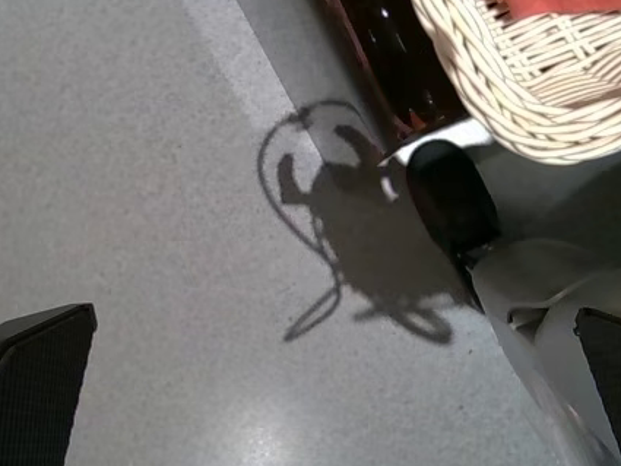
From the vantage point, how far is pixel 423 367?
23.12 inches

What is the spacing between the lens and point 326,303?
1.921 feet

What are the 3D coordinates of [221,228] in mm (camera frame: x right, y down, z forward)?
(-92, -4, 587)

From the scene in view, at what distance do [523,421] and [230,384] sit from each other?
0.306 m

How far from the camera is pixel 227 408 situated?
24.05 inches

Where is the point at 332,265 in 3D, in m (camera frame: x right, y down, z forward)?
(0.021, 0.033, 0.578)

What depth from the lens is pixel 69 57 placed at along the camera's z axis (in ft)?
1.905

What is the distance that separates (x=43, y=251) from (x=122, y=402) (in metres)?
0.190

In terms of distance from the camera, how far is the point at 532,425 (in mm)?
586

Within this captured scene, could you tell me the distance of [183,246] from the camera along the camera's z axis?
59.5 cm

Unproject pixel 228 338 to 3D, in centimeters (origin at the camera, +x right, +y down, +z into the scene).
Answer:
(-8.7, 11.2, 60.1)

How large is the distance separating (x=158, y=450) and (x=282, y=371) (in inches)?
7.02

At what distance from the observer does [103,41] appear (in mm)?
574

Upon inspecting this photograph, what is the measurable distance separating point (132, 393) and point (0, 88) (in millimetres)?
360

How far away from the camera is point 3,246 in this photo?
616mm

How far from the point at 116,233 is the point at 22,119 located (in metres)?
0.157

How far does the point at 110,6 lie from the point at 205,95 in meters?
0.130

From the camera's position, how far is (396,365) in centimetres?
58.7
